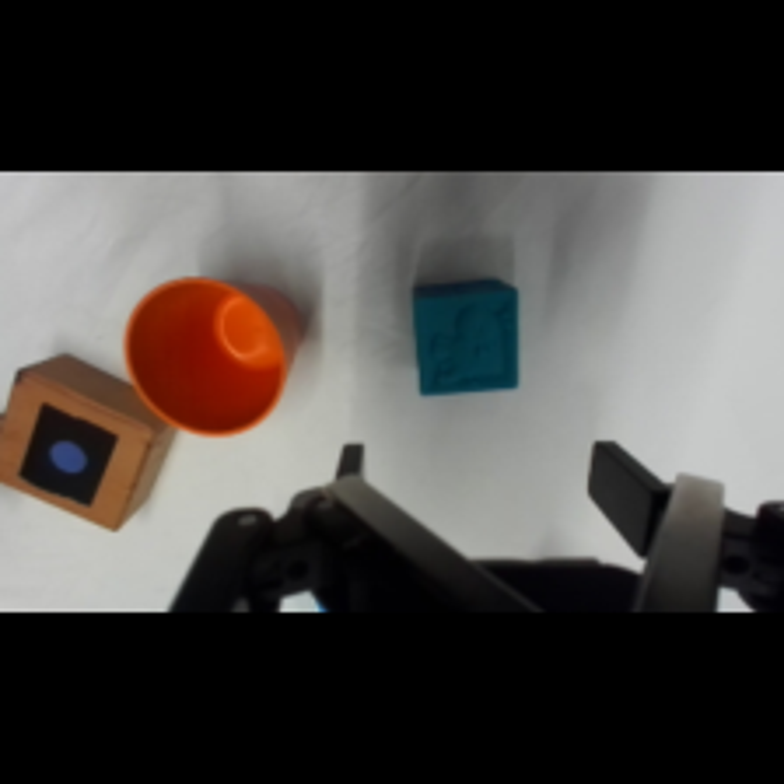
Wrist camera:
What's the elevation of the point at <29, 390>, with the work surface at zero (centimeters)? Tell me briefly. It's 3.8 centimeters up.
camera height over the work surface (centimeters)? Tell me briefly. It's 27.9 centimeters up.
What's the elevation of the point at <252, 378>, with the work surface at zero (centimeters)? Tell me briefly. It's 1.8 centimeters up.
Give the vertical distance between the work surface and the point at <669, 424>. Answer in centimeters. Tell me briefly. Its height is 0.0 centimeters.
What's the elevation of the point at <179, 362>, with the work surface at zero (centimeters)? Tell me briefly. Its height is 4.7 centimeters.
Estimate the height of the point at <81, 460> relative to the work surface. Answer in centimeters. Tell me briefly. It's 3.7 centimeters up.
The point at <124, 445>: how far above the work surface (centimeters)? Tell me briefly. Its height is 3.8 centimeters.
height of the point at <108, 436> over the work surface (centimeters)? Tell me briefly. It's 3.7 centimeters up.
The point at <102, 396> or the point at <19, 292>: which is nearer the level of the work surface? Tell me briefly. The point at <19, 292> is lower.
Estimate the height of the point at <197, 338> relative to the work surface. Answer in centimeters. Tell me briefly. It's 2.5 centimeters up.
